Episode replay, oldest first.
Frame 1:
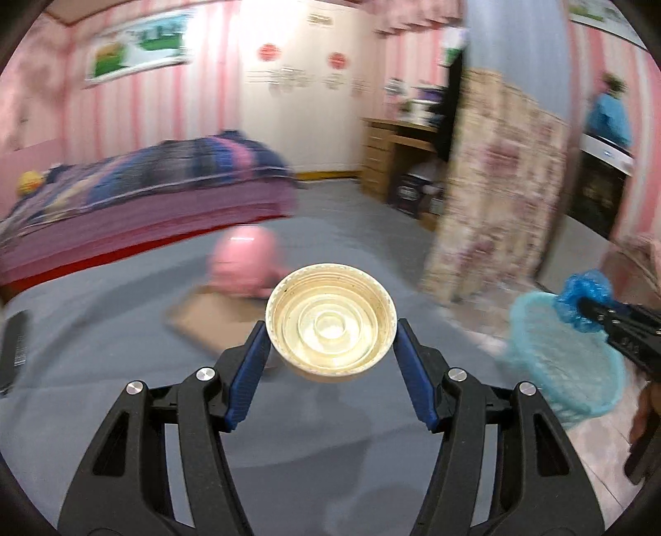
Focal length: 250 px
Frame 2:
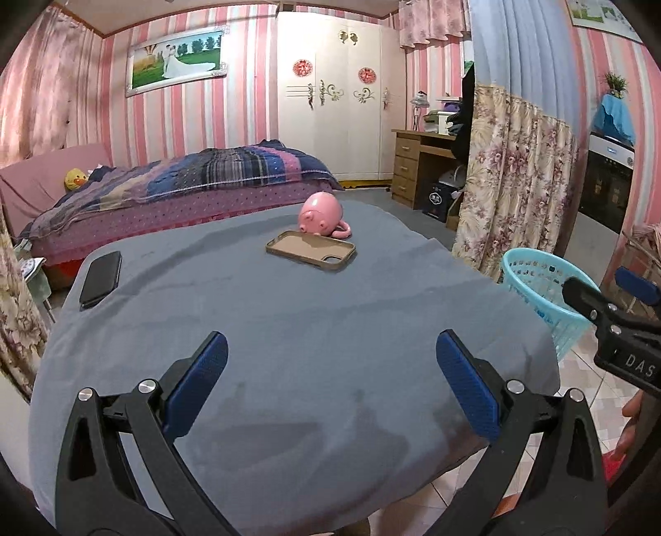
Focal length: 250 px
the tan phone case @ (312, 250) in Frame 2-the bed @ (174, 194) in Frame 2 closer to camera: the tan phone case
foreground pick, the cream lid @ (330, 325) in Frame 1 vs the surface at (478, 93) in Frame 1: the cream lid @ (330, 325) in Frame 1
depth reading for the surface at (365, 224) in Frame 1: 1.77 metres
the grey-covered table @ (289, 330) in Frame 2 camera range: 0.27 metres
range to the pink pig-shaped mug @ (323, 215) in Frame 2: 0.45 metres
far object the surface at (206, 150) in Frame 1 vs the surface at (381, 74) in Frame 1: the surface at (381, 74) in Frame 1
